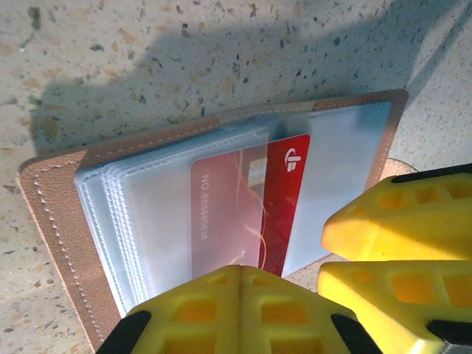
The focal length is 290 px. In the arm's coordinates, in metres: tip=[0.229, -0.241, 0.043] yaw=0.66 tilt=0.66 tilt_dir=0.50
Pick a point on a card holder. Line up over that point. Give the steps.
Card holder: at (351, 129)
Where the gripper would land: (206, 244)
Error right in the picture ≈ 0.087 m
Error up in the picture ≈ 0.022 m
Picture right, in the arm's axes = (cos(yaw), sin(yaw)) = (cos(0.66), sin(0.66)) = (0.790, 0.613)
Picture up, in the arm's axes = (-sin(yaw), cos(yaw)) = (-0.613, 0.790)
Move = error right × picture right + error up × picture up = 0.087 × (0.790, 0.613) + 0.022 × (-0.613, 0.790) = (0.055, 0.071) m
New position = tip + move = (0.229, -0.241) + (0.055, 0.071) = (0.284, -0.170) m
Length of the move = √(0.055² + 0.071²) = 0.090 m
Already lined up (within 0.02 m)? 0.090 ≥ 0.02, so no
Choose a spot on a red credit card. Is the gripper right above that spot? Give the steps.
Red credit card: at (287, 153)
Where the gripper would land: (206, 244)
Error right in the picture ≈ 0.041 m
Error up in the picture ≈ 0.025 m
Picture right, in the arm's axes = (cos(yaw), sin(yaw)) = (cos(0.66), sin(0.66)) = (0.790, 0.613)
Picture up, in the arm's axes = (-sin(yaw), cos(yaw)) = (-0.613, 0.790)
Move = error right × picture right + error up × picture up = 0.041 × (0.790, 0.613) + 0.025 × (-0.613, 0.790) = (0.017, 0.045) m
New position = tip + move = (0.229, -0.241) + (0.017, 0.045) = (0.246, -0.196) m
Length of the move = √(0.017² + 0.045²) = 0.048 m
Lined up (within 0.02 m)? 0.048 ≥ 0.02, so no
